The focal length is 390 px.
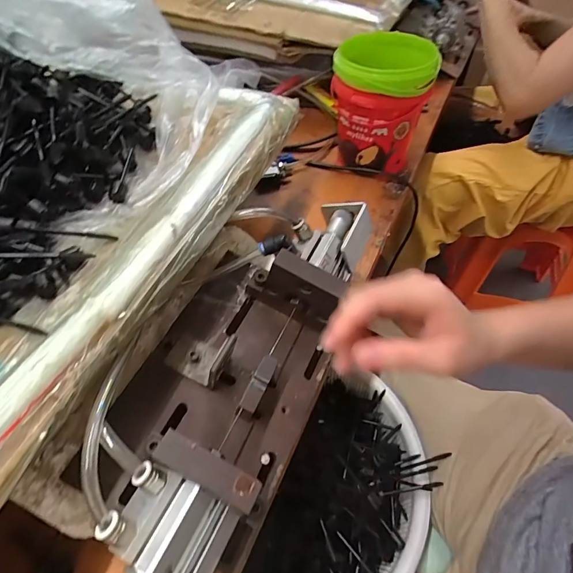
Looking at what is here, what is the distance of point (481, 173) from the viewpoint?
72.4 centimetres

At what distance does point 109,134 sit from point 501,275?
150.6 cm

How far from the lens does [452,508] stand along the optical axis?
1.458 ft

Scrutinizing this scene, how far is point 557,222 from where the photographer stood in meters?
0.83

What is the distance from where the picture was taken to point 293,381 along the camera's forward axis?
0.36m

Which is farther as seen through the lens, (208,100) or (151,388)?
(208,100)

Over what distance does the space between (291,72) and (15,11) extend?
51.5cm

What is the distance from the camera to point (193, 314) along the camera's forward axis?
1.214ft

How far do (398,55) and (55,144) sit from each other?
492 mm

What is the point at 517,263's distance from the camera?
1453 millimetres

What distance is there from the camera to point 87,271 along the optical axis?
305 millimetres

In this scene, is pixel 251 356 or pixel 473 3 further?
pixel 473 3

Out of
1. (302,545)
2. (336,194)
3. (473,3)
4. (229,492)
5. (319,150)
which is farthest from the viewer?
(473,3)

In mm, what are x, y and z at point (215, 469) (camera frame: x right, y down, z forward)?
(-45, 116, 245)

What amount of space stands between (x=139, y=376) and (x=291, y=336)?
14.4cm

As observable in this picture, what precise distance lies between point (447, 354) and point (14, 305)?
309 millimetres

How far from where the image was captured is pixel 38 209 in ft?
1.04

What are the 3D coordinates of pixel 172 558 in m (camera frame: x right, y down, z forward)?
(-0.067, 0.158, 0.225)

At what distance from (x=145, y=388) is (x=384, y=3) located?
0.78 meters

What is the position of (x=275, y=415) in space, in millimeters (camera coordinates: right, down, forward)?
(-10, 113, 340)

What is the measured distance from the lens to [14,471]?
216 mm

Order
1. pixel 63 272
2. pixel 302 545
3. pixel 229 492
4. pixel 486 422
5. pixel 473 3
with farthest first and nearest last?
pixel 473 3, pixel 486 422, pixel 302 545, pixel 63 272, pixel 229 492

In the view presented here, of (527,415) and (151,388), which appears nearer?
(151,388)
